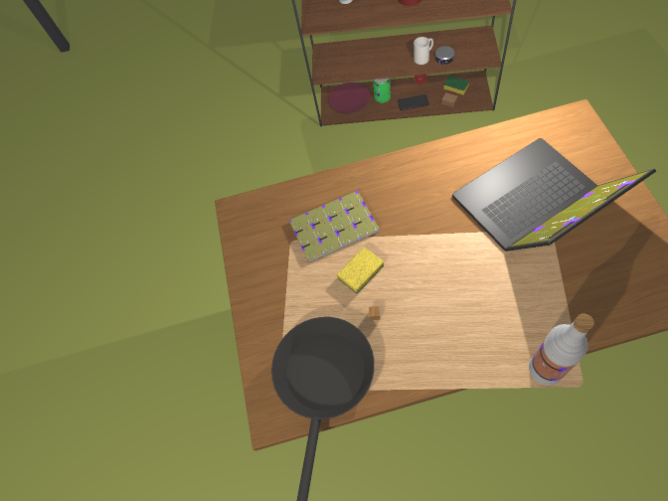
Q: I need to know which of the surface at [452, 124] and the book near [333, 226] is farther from the camera.
a) the surface at [452, 124] b) the book near [333, 226]
A: a)
Q: Kindly provide the distance between the bottle near [561, 351] and the surface at [559, 279].
a) 0.33 m b) 0.51 m
A: a)
Q: Between the bottle near [561, 351] and the pan near [321, 376], what's closest to the camera?
a) the pan b) the bottle
A: b)
Q: What's the distance to the laptop near [537, 197] from the camera position?
a) 1.35 m b) 0.82 m c) 0.49 m
A: a)
Q: If you stretched a string from the book near [333, 226] straight to the pan near [321, 376], how long would it be?
a) 0.09 m b) 0.25 m c) 0.41 m d) 0.15 m
A: c)
